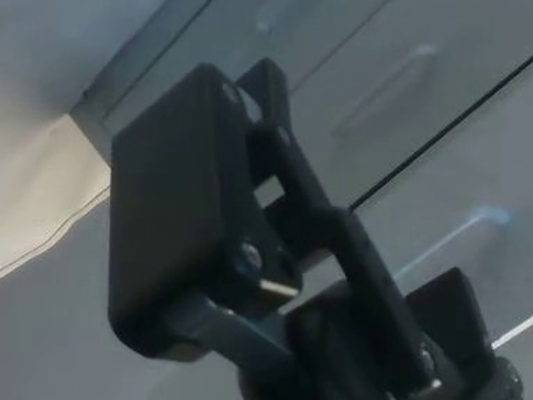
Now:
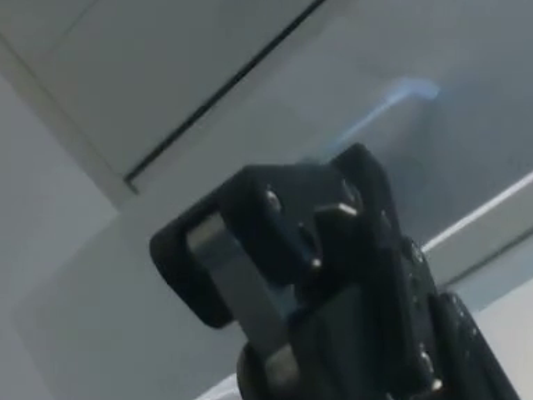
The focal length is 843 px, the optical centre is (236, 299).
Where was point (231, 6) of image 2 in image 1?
[338, 161]
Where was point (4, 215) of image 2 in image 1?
[108, 345]
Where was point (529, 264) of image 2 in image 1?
out of view
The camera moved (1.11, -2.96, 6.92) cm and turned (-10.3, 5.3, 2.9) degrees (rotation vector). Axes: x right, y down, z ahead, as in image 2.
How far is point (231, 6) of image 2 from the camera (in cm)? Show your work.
Match in image 1: (338, 161)
Lens distortion: small
With the camera's turn undone = (338, 161) rotated by (10.3, -5.3, -2.9) degrees = (251, -3)
Shift in x = 251 - 231 = 20 px
Pixels from centre = 251 - 236 = 15 px
Depth = (focal length · move right - pixels from centre · move ahead) / shift = (843 · 1.11 - 15 · 6.92) / 20 = (935.73 - 103.8) / 20 = 831.93 / 20 = 41.6 cm
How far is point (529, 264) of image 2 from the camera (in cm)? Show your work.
Match in image 1: out of view, so can't triangulate
Depth by eye ≈ 42.4 cm
